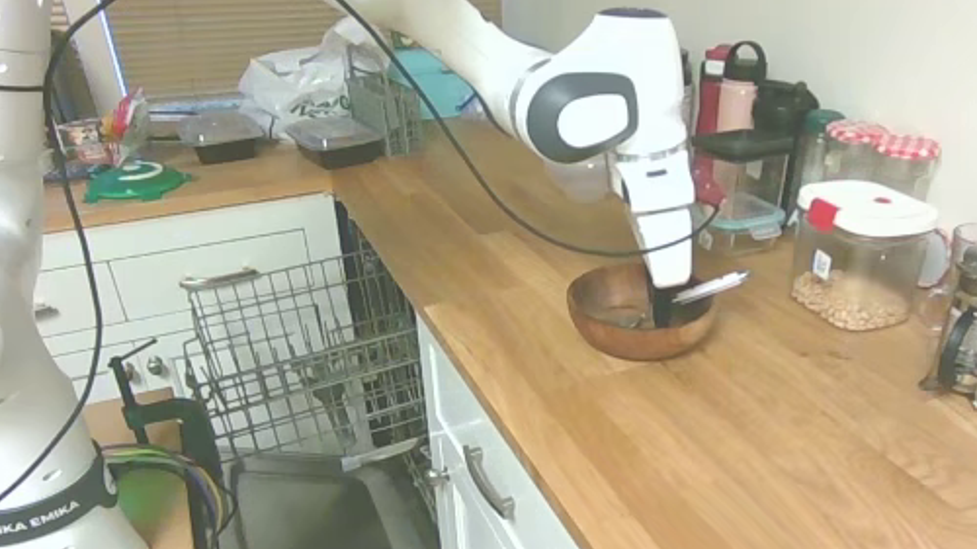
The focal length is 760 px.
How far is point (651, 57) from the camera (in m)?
0.713
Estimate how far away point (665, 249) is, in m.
0.749
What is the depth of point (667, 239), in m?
0.746
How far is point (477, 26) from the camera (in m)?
0.749
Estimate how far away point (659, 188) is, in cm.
73.8
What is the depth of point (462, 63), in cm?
76.0
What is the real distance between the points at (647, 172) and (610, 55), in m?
0.118
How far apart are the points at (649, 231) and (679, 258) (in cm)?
4.1
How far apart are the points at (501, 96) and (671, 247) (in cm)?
23.0
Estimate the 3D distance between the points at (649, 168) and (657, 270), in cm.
10.2
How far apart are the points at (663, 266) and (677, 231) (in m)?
0.038
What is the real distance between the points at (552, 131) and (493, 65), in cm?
13.1
